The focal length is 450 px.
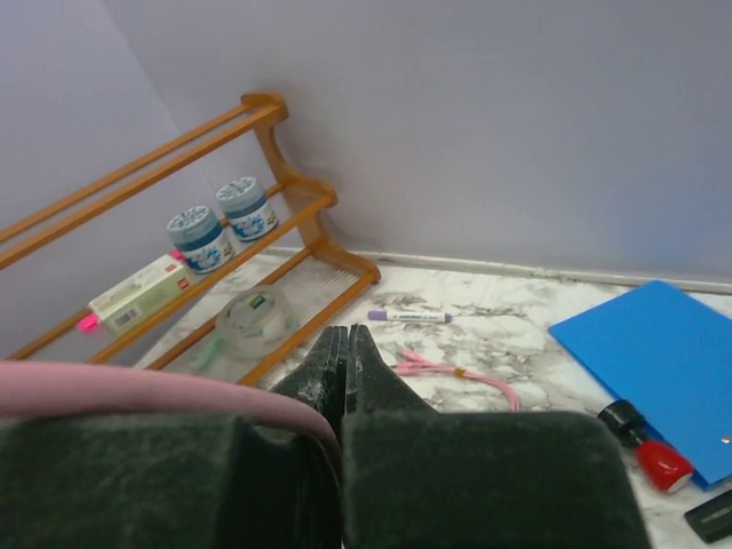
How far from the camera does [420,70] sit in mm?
535

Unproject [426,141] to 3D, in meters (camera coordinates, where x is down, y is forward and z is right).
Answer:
(-0.182, 0.599, 0.076)

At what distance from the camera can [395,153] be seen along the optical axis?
2.089 feet

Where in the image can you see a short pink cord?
[458,372]

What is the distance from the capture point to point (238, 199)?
591mm

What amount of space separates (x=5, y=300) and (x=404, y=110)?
61.8 cm

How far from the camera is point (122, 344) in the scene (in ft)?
1.692

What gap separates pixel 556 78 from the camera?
474mm

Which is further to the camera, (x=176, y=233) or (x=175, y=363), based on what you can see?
(x=175, y=363)

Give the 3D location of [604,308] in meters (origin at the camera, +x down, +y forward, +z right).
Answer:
(0.038, 0.552, 0.291)

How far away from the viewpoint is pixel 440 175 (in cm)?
62.7

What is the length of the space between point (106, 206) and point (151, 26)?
0.362 m

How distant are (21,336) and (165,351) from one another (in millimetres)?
199

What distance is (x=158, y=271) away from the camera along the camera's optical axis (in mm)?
561

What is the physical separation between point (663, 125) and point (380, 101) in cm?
32.7

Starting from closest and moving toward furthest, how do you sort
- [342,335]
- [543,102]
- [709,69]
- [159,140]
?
[342,335], [709,69], [543,102], [159,140]

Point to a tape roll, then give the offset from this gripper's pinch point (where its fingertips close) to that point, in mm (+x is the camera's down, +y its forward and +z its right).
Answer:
[254, 320], offset (43, 506, -162)

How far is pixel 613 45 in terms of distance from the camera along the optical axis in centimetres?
43.2

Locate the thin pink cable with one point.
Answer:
(149, 387)

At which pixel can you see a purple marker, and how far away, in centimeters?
(410, 316), 64.5 centimeters

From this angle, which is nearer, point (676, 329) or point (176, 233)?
point (676, 329)
